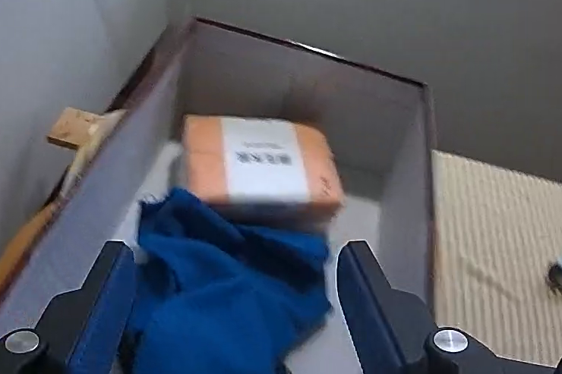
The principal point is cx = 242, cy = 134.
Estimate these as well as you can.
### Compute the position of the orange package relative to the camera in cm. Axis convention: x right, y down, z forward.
(1.6, 2.6, 31.4)

